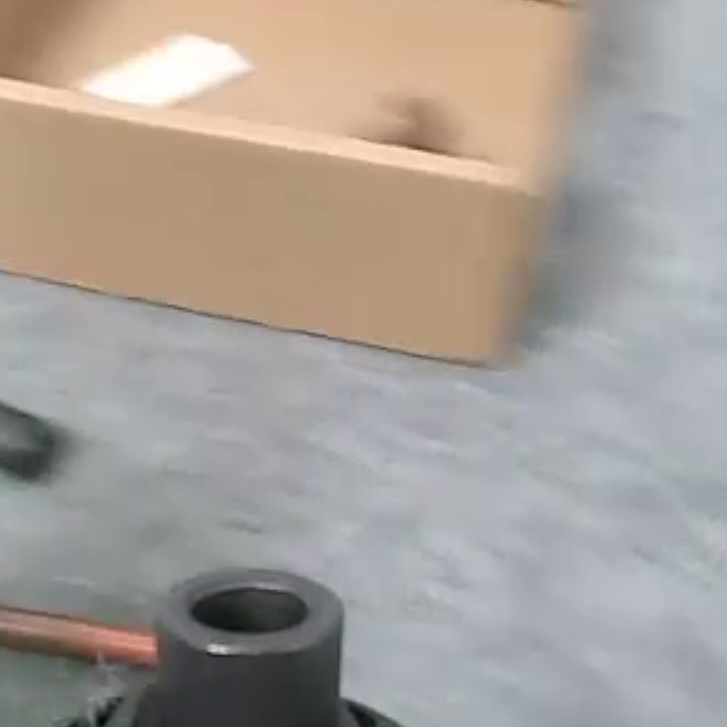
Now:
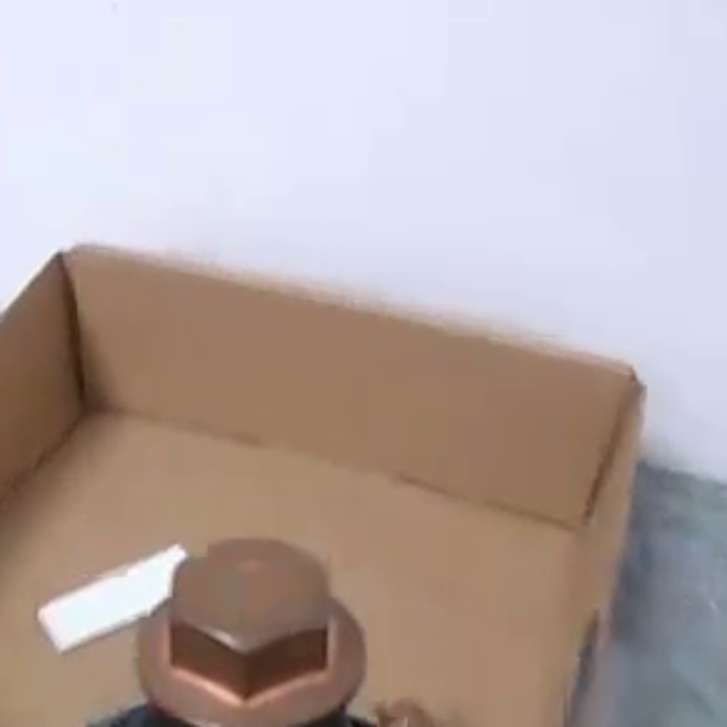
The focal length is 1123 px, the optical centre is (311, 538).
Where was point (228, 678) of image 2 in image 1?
moved
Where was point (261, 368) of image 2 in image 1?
out of view
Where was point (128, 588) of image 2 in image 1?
[163, 69]
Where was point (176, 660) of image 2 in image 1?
moved
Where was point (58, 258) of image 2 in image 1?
out of view
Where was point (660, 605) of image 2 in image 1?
[643, 58]
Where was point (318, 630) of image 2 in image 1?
moved
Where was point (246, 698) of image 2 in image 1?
moved
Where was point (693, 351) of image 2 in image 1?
out of view
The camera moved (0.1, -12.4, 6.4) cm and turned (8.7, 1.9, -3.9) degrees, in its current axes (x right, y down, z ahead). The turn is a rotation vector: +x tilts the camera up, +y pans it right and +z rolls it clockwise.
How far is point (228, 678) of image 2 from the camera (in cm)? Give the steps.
Same point in image 1: it moved, so can't triangulate
Depth ≈ 10.1 cm
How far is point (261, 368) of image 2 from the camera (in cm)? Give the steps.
Same point in image 1: out of view, so can't triangulate
Depth ≈ 38.4 cm
